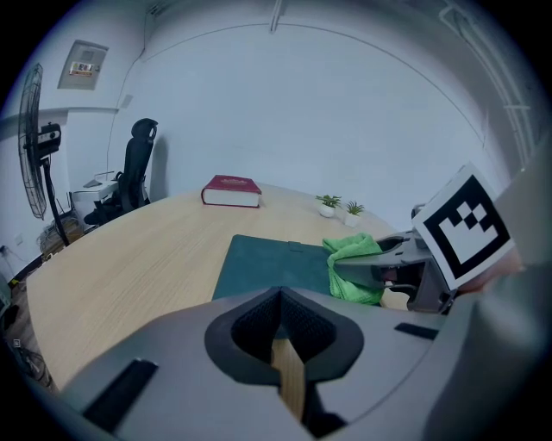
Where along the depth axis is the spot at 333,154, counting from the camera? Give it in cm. Roughly 79.1cm from the viewpoint.
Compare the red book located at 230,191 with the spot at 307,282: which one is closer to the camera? The spot at 307,282 is in front.
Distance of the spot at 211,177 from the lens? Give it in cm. Its depth is about 94.4cm.
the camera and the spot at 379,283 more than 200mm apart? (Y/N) N
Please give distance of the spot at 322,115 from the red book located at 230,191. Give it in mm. They're about 820mm apart.
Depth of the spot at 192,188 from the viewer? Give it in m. I'd say 0.995m.
